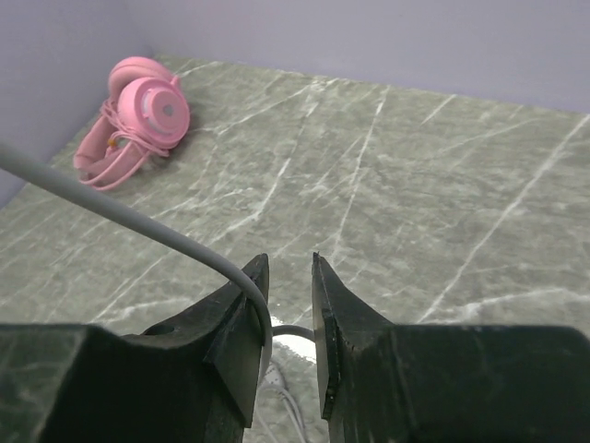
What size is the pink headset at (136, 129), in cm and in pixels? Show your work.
Real span: about 20.5 cm
Edge pixels: (111, 188), (163, 67)
Span in the image = sqrt((163 - 111)^2 + (188 - 67)^2) = 132 px
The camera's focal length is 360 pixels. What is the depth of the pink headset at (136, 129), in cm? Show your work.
Depth = focal length * real span / span in the image = 360 * 20.5 / 132 = 55.9 cm
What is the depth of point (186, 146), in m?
0.578
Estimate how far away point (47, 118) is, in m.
0.658
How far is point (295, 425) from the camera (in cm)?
32.0
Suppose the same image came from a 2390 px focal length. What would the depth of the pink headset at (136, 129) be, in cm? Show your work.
Depth = focal length * real span / span in the image = 2390 * 20.5 / 132 = 371.2 cm
